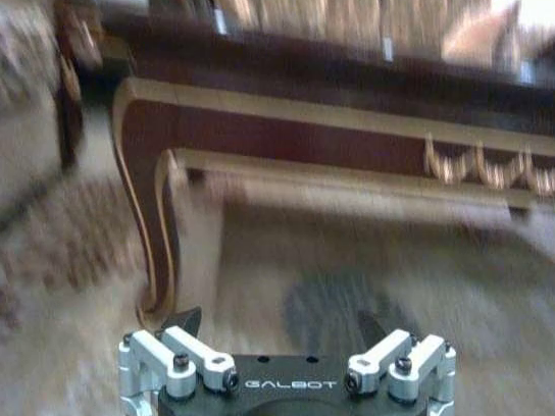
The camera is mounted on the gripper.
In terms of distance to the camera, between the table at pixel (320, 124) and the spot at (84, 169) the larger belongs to the spot at (84, 169).
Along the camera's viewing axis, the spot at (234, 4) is 170.5 centimeters out.
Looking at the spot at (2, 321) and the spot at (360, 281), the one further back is the spot at (360, 281).
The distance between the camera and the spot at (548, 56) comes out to 178.4 centimeters.
